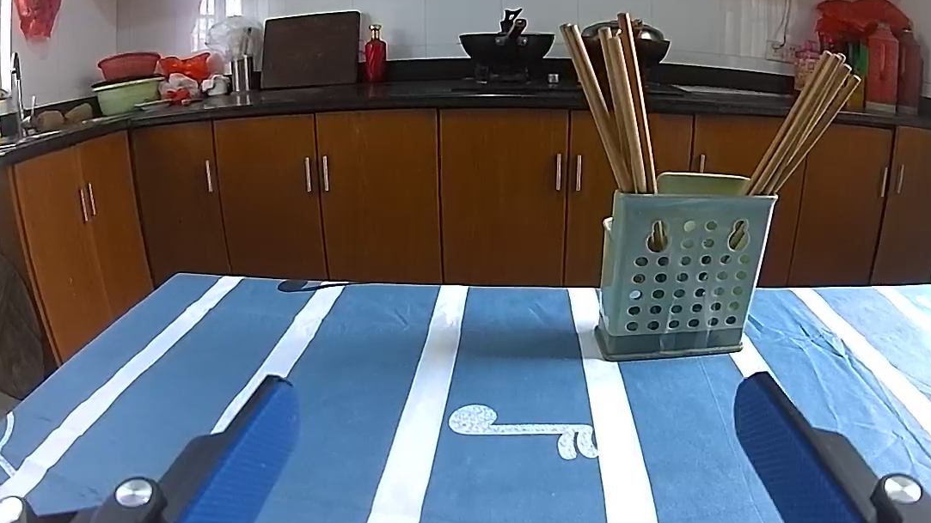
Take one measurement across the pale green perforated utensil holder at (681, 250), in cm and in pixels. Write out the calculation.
Real size ≈ 15.8 cm
Edges: (678, 355), (693, 173)
Size in pixels = √((693 − 678)² + (355 − 173)²) = 183 px
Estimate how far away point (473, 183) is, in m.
1.574
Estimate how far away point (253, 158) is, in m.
1.533
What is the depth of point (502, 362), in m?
0.424
